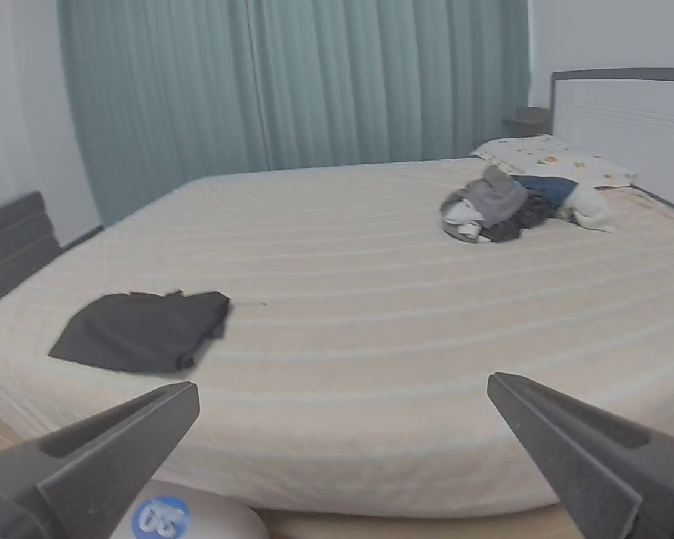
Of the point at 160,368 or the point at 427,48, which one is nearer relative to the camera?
the point at 160,368

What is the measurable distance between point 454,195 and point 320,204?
45.0 cm

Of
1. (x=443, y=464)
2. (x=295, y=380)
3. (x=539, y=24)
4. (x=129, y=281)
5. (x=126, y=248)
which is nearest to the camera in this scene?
(x=443, y=464)

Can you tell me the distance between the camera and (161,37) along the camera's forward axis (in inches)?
59.21

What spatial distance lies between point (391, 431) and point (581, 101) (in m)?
1.585

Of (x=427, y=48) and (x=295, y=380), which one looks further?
(x=427, y=48)

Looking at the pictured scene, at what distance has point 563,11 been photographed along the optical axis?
982mm

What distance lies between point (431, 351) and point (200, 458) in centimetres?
35.5

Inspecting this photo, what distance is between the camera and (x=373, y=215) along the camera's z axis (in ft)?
2.935

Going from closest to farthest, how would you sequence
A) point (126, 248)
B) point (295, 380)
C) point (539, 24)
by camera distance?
1. point (295, 380)
2. point (126, 248)
3. point (539, 24)

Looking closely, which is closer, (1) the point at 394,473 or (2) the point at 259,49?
(1) the point at 394,473

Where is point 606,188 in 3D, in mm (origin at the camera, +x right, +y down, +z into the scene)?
(946, -255, 849)

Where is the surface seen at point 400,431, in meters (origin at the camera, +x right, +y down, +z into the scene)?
(0.072, 0.188, 0.339)

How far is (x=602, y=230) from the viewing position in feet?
2.142

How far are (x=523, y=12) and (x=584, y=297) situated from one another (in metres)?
1.854

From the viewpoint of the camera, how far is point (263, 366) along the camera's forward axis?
43.1 centimetres

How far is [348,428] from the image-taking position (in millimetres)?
349

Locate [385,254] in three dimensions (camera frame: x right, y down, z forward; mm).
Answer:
(109, -32, 684)

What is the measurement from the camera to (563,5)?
3.139 ft

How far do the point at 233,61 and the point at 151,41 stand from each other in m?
0.634

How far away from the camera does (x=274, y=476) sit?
1.229 ft

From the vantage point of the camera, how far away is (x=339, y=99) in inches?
65.94

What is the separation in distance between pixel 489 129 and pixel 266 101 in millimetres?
1423
